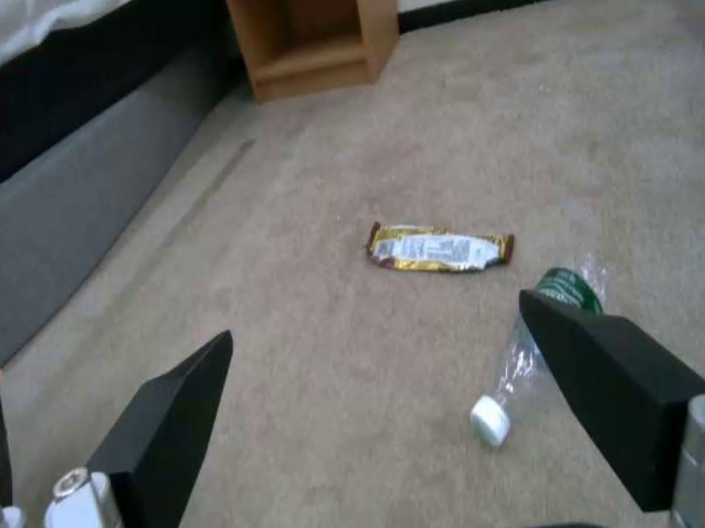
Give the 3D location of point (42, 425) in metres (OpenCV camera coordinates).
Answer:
(-0.425, 0.167, 0.495)

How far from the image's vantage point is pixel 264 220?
0.67 metres

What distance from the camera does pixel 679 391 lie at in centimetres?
7.5

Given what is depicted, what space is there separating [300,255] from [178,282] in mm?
224

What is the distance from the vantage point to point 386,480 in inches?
13.16

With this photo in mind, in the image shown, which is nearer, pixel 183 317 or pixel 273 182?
pixel 183 317

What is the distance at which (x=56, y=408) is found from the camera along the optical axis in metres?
0.51

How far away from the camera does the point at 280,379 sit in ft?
1.44

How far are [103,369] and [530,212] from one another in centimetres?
64.3

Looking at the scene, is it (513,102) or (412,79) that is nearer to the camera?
(513,102)

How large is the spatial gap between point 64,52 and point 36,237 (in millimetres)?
269

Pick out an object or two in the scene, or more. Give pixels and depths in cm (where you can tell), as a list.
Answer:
- gold-and-white snack wrapper (439, 247): 49.0 cm
- small clear bottle (525, 355)

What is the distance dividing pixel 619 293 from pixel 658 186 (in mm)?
170

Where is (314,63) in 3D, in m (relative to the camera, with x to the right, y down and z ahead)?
(-0.104, -0.413, 0.988)

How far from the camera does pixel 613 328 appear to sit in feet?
0.31

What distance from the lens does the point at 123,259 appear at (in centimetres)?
72.3

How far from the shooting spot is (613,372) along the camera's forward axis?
0.283ft
